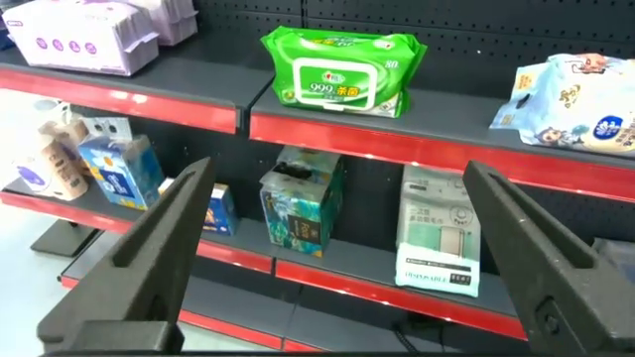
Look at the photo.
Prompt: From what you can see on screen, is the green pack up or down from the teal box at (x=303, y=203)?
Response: up

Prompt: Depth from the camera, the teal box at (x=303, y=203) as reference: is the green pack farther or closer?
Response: closer

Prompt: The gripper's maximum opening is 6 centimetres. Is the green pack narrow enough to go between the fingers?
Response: no

